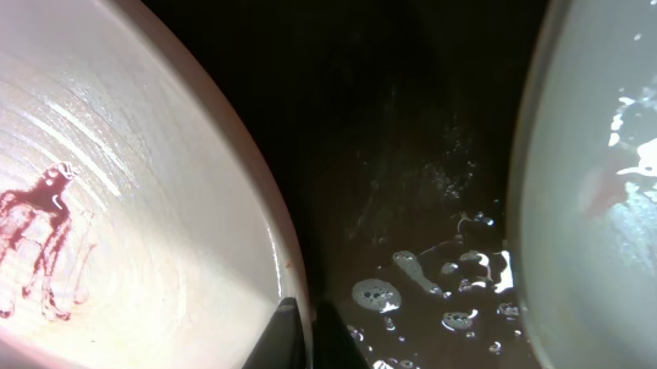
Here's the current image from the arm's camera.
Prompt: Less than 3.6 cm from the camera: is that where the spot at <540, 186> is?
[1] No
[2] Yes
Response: [1]

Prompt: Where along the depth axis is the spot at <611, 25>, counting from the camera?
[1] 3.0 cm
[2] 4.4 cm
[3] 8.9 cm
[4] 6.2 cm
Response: [4]

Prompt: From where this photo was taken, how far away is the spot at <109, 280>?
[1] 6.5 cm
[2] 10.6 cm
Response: [2]

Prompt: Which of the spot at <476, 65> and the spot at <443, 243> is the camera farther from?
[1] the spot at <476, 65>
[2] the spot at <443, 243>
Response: [2]

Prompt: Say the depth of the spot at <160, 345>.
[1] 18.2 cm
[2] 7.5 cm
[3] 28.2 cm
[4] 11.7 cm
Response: [4]

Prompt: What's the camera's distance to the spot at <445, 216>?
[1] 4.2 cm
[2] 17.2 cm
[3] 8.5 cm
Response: [3]

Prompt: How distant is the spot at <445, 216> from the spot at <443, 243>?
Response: 0.7 cm

